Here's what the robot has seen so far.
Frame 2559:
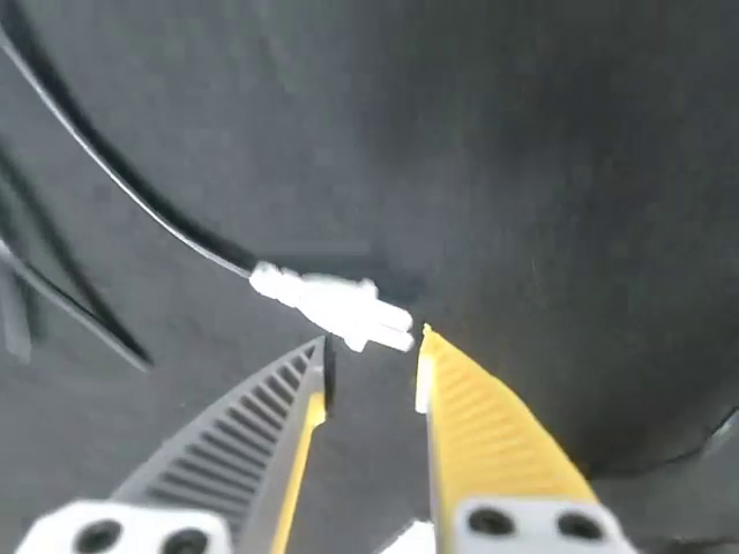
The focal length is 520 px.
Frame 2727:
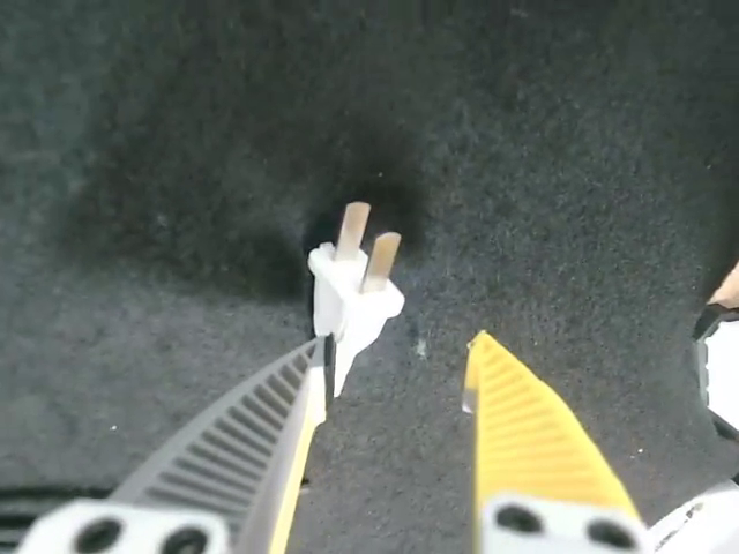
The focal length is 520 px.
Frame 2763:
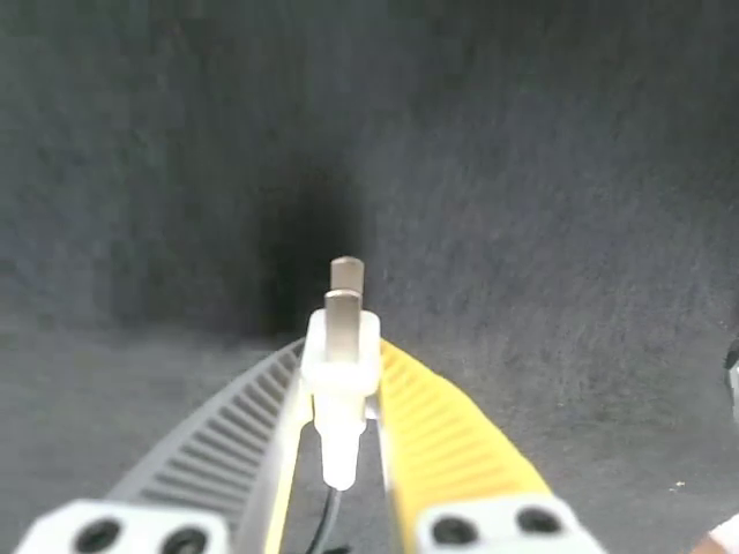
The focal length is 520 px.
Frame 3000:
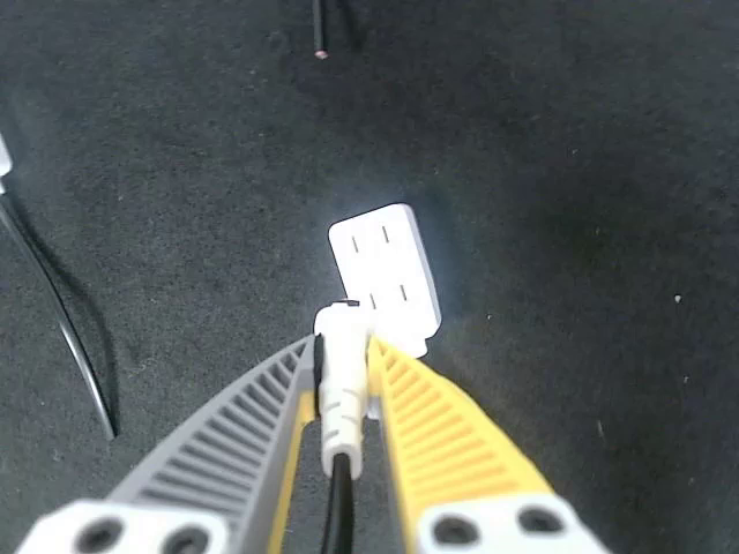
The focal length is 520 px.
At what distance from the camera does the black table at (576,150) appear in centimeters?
about 19.2 centimeters
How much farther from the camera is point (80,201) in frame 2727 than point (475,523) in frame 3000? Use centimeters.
3.7 centimeters
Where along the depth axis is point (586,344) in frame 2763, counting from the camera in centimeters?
about 15.9 centimeters
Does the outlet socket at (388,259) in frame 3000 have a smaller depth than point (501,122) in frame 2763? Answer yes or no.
no
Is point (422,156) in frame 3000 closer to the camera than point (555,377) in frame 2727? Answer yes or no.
no
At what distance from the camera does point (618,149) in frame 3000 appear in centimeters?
about 18.9 centimeters
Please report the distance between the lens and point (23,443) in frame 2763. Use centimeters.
about 12.5 centimeters
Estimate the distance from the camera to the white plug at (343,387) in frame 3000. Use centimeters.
about 12.1 centimeters
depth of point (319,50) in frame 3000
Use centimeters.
about 20.7 centimeters
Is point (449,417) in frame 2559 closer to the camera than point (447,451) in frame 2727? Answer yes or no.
yes
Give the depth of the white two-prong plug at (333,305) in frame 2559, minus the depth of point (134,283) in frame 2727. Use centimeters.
5.2 centimeters
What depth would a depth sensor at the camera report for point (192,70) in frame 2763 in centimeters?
about 10.0 centimeters
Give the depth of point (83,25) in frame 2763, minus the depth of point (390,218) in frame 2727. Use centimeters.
-4.0 centimeters
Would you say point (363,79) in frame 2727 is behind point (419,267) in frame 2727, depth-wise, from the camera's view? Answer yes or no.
no
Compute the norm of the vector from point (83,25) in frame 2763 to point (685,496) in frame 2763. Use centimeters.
about 25.5 centimeters
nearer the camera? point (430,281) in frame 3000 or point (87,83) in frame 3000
point (430,281) in frame 3000
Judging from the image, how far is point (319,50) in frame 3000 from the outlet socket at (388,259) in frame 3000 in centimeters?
about 8.7 centimeters
